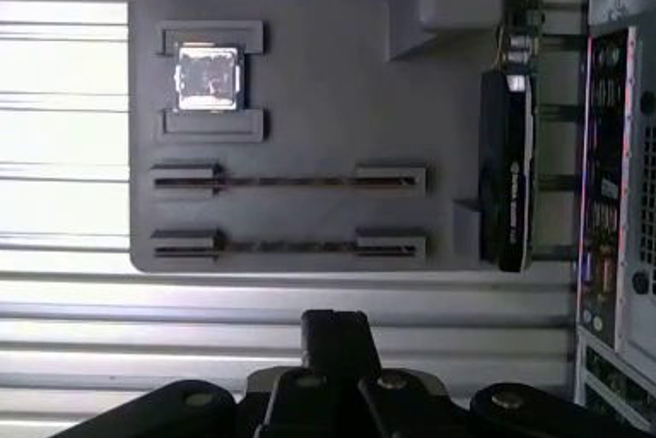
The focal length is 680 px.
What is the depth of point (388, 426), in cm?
9.6
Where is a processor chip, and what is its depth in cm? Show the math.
Pixel: (209, 69)
Endpoints: (175, 76), (241, 76)
Size in pixels = 241 - 175 = 66 px
Physical size: about 3.5 cm
Depth = focal length * physical size / size in pixels = 680 * 3.5 / 66 = 36.1 cm
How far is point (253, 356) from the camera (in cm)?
37.8
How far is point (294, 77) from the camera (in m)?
0.367
